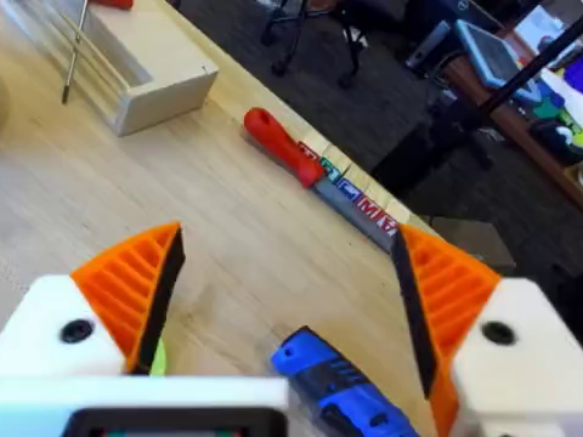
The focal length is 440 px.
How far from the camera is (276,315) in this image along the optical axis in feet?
1.271

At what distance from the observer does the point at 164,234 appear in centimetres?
16.3

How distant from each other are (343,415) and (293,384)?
0.044 metres

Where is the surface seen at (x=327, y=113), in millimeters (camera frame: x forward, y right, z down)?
(2296, 184, -544)

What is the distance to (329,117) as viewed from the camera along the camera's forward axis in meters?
2.288

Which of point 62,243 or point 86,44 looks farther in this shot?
point 86,44

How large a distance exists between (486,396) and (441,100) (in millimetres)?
3192

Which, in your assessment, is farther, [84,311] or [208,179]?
[208,179]

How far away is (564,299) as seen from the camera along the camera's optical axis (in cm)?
243.8

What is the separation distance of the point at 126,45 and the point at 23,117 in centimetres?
10.9

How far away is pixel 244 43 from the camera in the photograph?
7.470ft

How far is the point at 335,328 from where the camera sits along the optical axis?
0.412 meters

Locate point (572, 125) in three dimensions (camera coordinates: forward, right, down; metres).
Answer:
(1.337, 0.832, -0.276)

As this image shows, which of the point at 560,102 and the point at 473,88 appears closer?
the point at 473,88

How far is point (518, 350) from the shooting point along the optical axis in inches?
4.36

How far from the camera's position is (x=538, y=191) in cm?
303.6

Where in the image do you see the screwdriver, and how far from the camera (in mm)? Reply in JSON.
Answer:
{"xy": [340, 387], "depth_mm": 341}

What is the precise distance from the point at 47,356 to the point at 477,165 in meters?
2.964
